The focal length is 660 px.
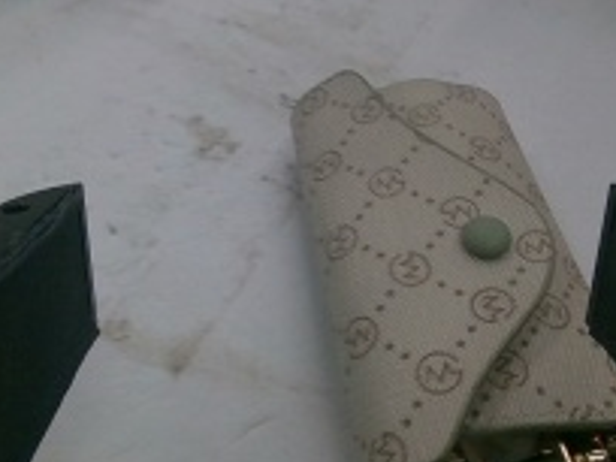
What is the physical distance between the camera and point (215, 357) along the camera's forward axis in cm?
15.6

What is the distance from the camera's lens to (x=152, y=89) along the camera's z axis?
8.51 inches

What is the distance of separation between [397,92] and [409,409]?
0.095 meters

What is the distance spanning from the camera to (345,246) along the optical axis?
0.489 ft

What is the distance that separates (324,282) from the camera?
152 millimetres

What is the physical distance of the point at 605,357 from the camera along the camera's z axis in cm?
13.5

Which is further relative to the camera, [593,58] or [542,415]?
[593,58]

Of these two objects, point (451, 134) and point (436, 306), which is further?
point (451, 134)

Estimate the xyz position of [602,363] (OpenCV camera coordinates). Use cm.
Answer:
(5.9, 2.7, 13.4)

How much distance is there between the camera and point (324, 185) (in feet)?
0.533

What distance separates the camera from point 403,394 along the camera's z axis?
0.406 feet

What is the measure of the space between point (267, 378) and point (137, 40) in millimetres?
140

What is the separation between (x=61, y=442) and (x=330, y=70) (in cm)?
14.8

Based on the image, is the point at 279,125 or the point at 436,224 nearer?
the point at 436,224

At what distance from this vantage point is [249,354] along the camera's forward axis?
0.157 meters

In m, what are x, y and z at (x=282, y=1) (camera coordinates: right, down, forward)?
(-0.010, -0.090, 0.255)

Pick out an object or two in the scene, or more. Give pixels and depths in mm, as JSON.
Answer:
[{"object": "pouch", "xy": [460, 306], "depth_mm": 134}]

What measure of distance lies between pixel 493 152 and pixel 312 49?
0.092m
